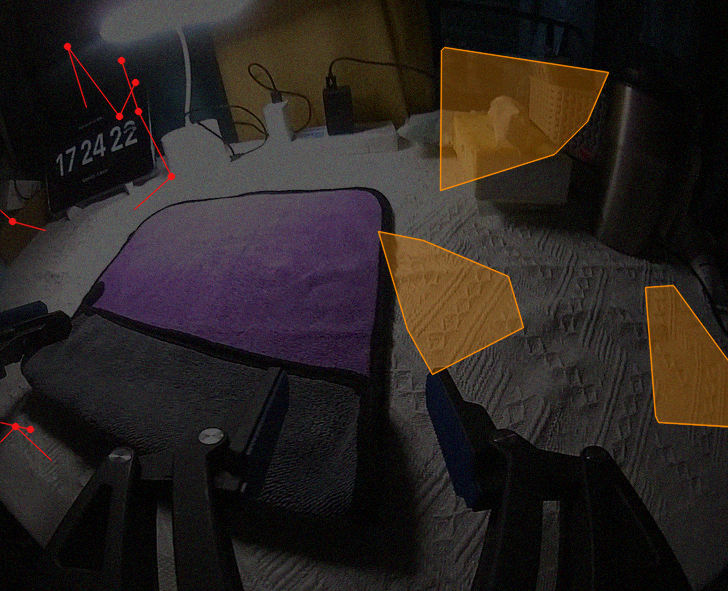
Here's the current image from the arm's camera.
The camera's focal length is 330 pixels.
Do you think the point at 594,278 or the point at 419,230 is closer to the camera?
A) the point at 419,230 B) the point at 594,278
B) the point at 594,278
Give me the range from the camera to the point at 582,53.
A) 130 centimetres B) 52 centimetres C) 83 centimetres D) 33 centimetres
A) 130 centimetres
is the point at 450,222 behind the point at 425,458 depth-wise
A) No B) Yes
B) Yes
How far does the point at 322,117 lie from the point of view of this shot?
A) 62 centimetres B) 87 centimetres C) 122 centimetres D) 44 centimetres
D) 44 centimetres
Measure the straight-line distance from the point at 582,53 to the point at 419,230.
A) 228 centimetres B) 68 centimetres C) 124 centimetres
A) 228 centimetres
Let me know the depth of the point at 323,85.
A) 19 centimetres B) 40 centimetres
B) 40 centimetres
